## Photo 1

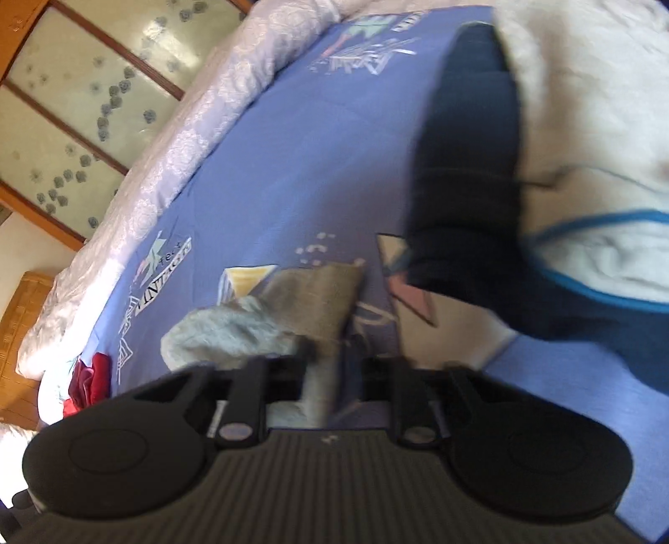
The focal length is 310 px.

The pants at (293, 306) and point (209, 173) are 47.7cm apart.
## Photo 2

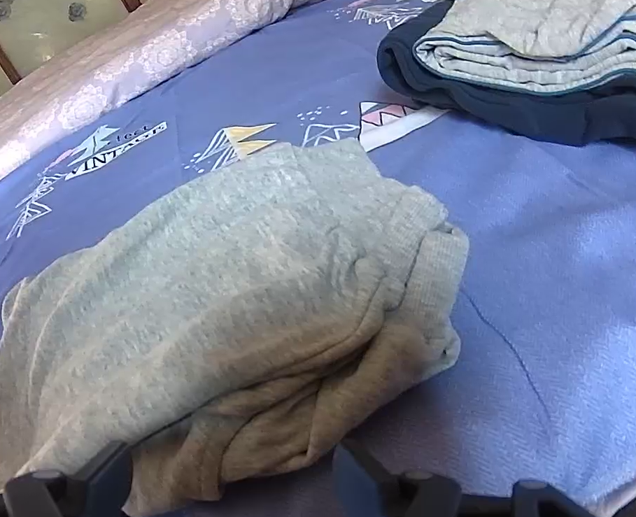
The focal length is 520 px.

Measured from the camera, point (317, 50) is 68.3cm away.
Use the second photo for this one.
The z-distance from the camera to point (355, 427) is 20.0cm.
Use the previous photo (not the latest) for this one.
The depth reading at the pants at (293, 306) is 15.6cm.
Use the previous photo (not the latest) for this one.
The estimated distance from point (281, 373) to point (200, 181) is 54.6cm.
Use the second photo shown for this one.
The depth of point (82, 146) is 79.8cm.
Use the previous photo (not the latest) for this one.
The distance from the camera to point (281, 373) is 9.0cm.
